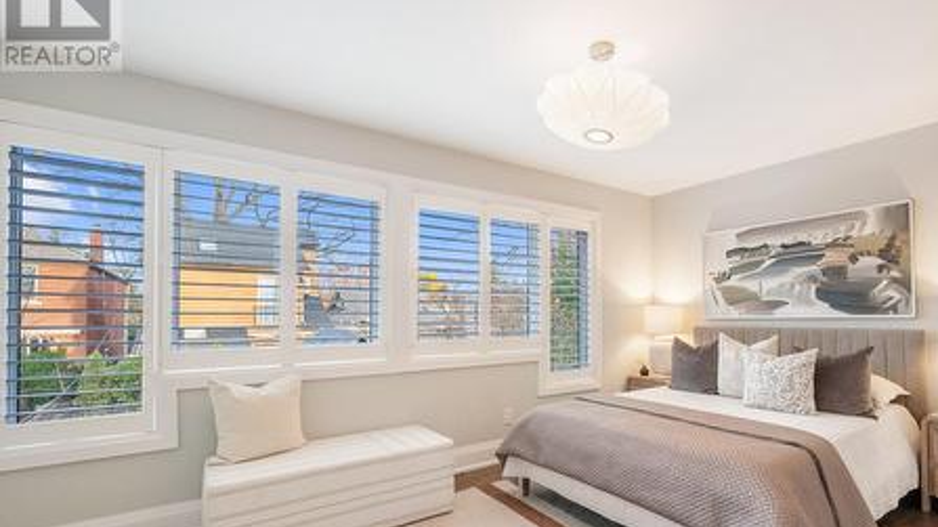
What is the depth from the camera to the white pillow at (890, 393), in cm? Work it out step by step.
Opposite edges: (870, 393), (909, 393)
Real size across the line of sight ≈ 25.5 cm
Apparent size = 909 − 870 = 39 px
Focal length ≈ 450 px
Distance = focal length × real size ÷ apparent size = 450 × 25.5 ÷ 39 = 294.2 cm
